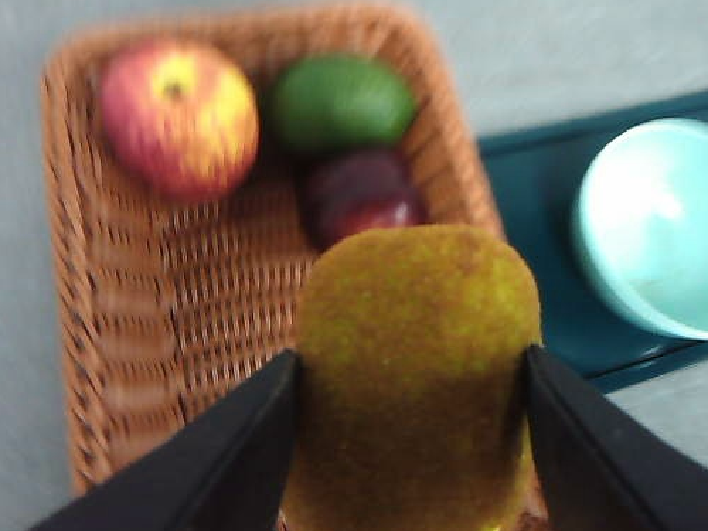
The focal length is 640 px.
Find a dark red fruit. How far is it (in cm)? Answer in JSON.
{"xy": [360, 196], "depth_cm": 30.4}
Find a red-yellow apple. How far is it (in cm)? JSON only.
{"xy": [177, 118], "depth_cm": 28.9}
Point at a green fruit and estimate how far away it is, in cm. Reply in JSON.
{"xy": [339, 102], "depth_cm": 32.4}
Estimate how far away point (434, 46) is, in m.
0.35
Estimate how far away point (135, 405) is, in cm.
27.9
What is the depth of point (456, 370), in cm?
10.8
